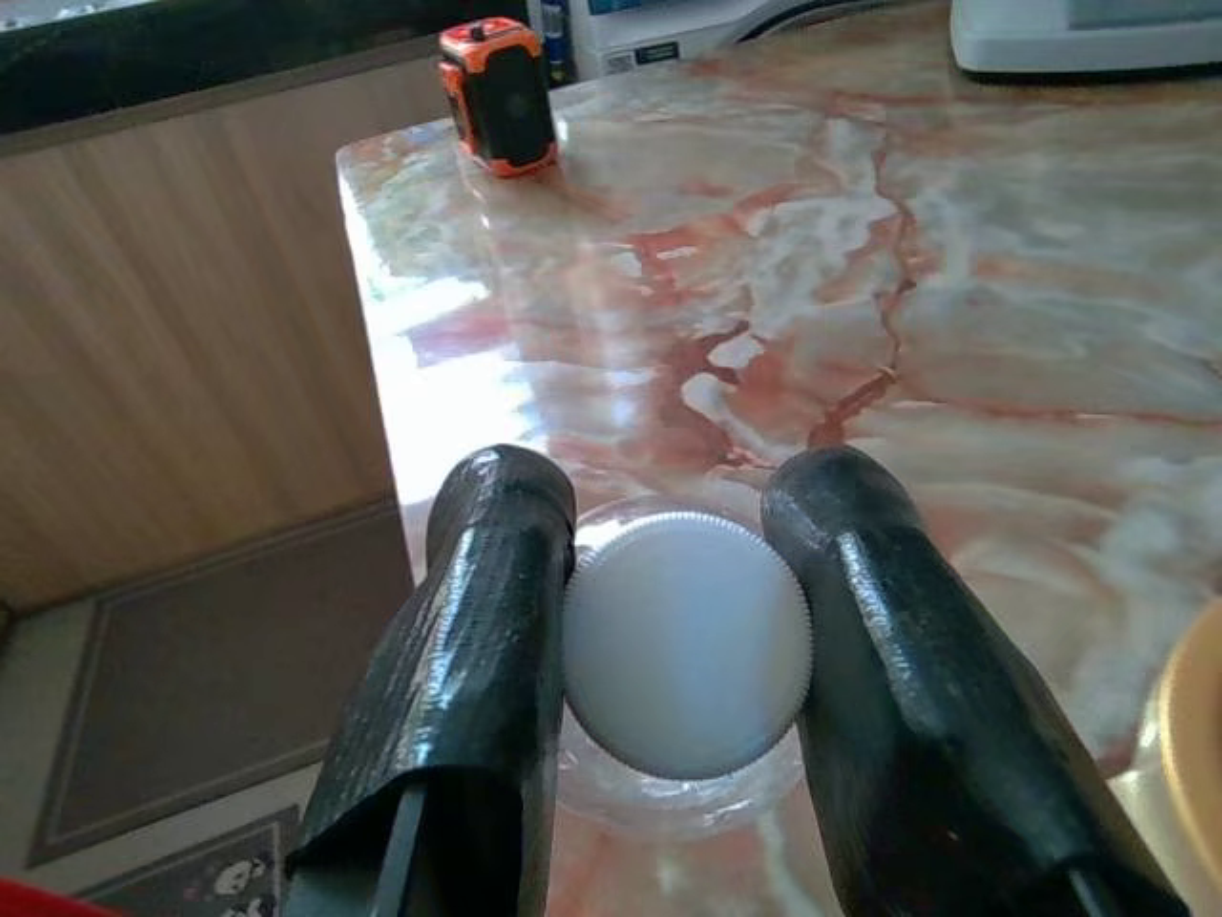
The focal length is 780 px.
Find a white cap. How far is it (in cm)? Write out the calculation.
Pixel: (684, 612)
Edges: (687, 512), (687, 778)
Apparent size = 778 - 512 = 266 px
True size: about 2.7 cm
Depth = focal length * true size / apparent size = 780 * 2.7 / 266 = 7.9 cm
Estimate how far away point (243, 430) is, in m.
1.178
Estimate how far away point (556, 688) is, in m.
0.075
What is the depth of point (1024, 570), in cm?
24.9
